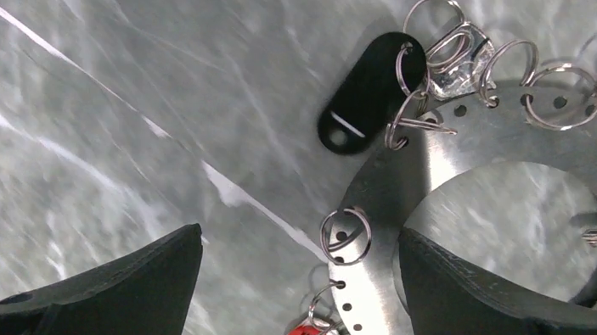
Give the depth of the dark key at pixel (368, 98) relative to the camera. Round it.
Roughly 13 centimeters.

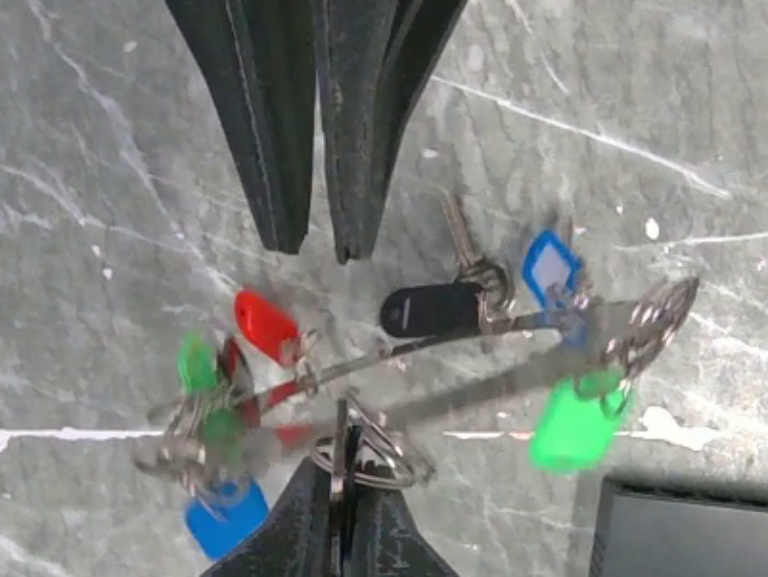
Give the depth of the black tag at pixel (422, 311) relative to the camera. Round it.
Roughly 34 centimeters.

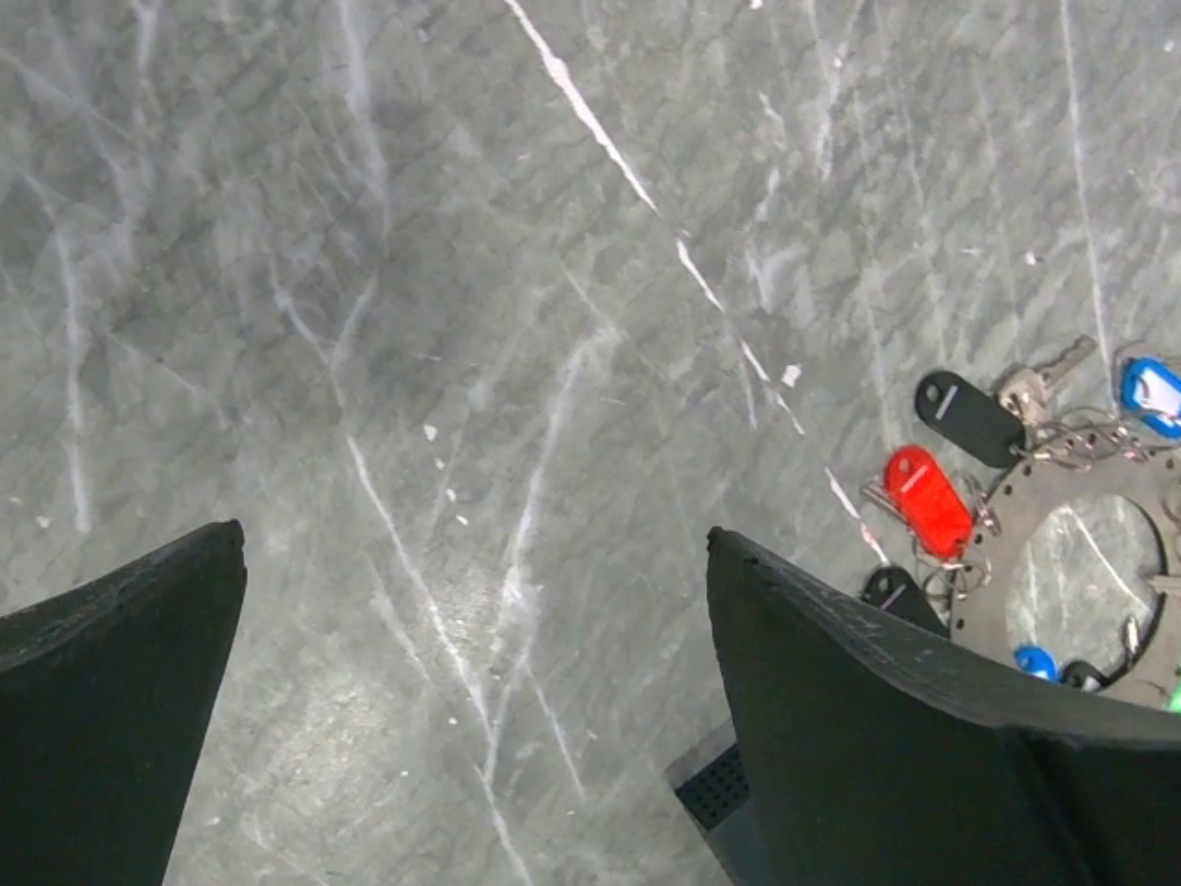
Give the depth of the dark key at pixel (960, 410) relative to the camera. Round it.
Roughly 30 centimeters.

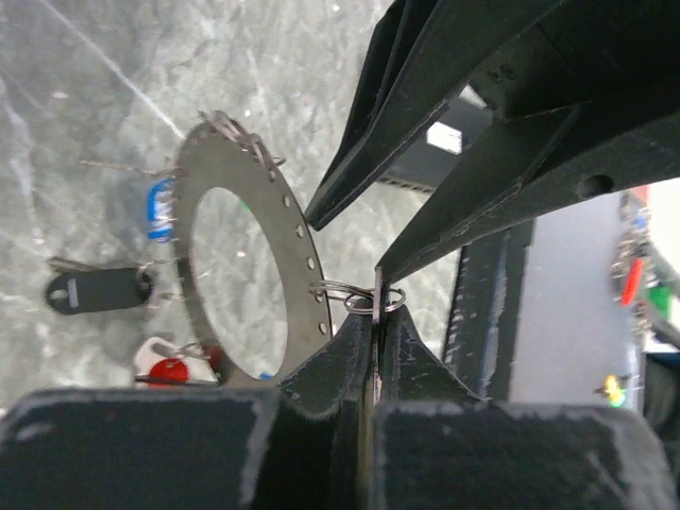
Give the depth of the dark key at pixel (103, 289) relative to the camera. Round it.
Roughly 25 centimeters.

